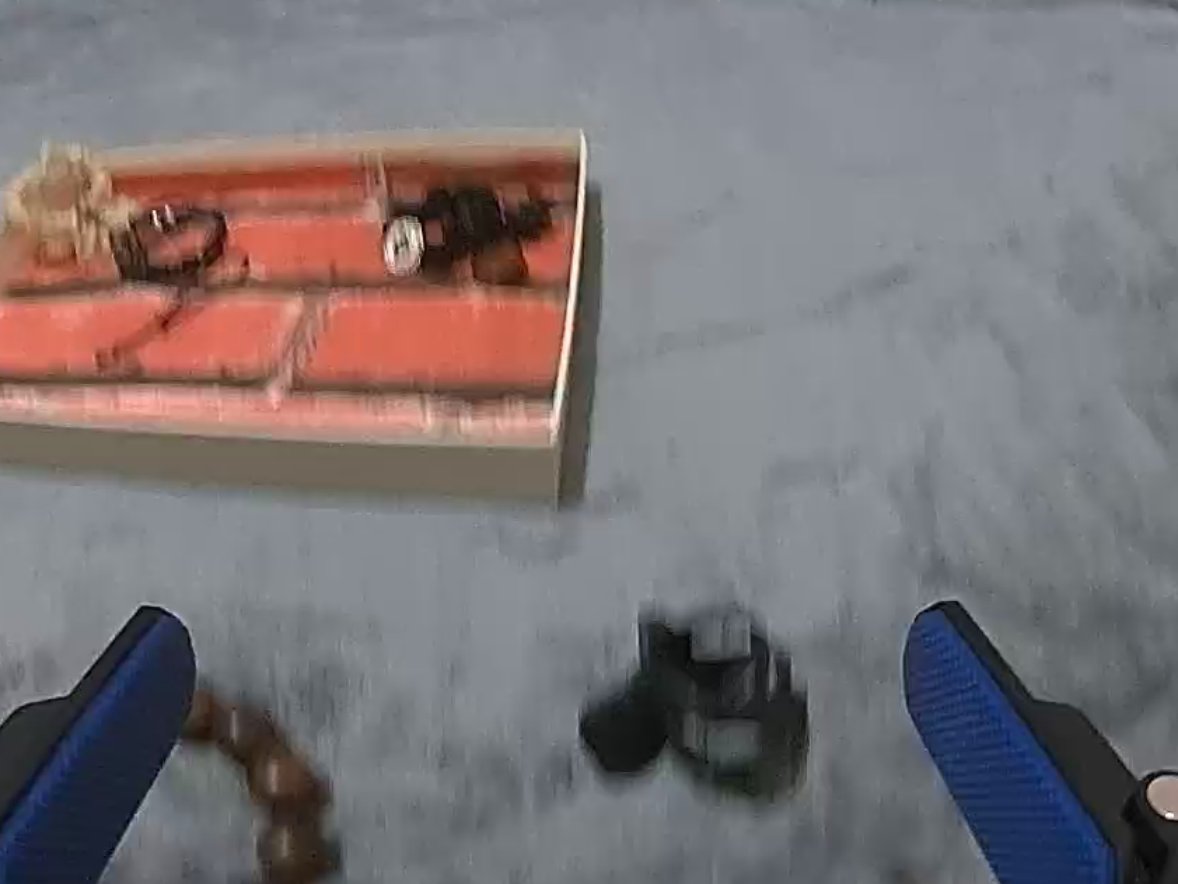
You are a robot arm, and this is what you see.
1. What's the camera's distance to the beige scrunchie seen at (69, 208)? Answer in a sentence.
The depth of the beige scrunchie seen at (69, 208) is 17.7 inches.
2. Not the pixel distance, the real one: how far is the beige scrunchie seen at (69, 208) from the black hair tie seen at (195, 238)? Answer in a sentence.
Going straight from the beige scrunchie seen at (69, 208) to the black hair tie seen at (195, 238) covers 3.4 inches.
